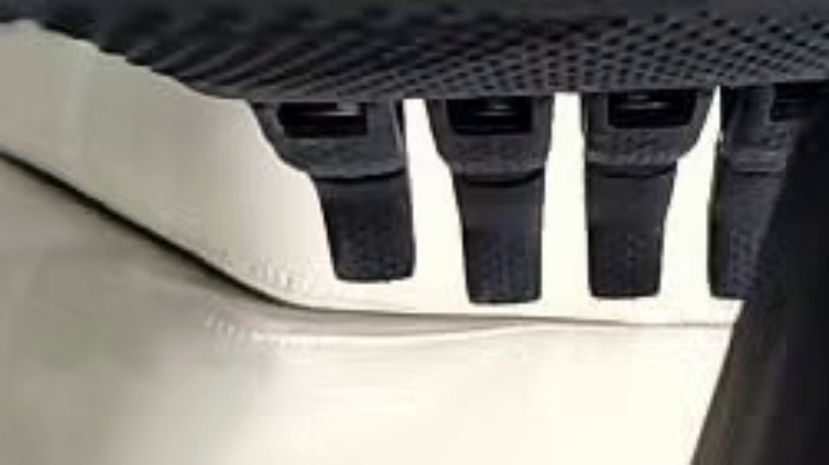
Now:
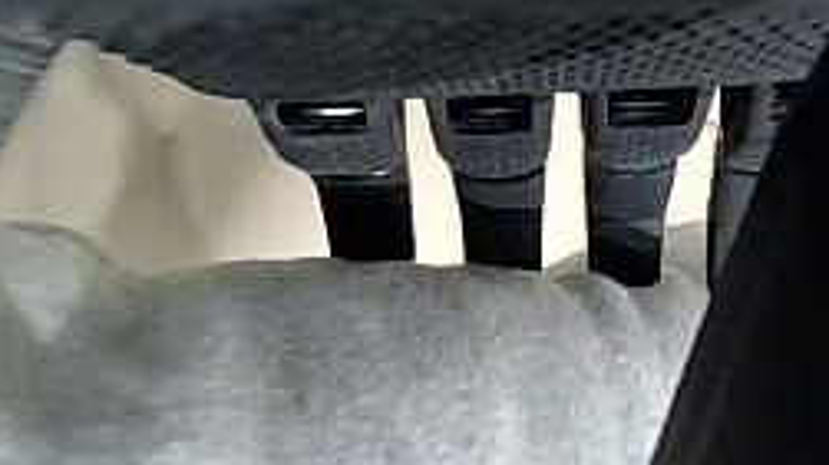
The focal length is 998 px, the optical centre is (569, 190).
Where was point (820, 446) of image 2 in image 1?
on the gripper
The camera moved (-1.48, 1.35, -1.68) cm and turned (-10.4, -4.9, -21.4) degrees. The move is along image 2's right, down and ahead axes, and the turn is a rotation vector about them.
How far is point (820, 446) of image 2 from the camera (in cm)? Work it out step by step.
In image 1: it moves with the camera, so can't triangulate
Estimated depth ~ 6.5 cm
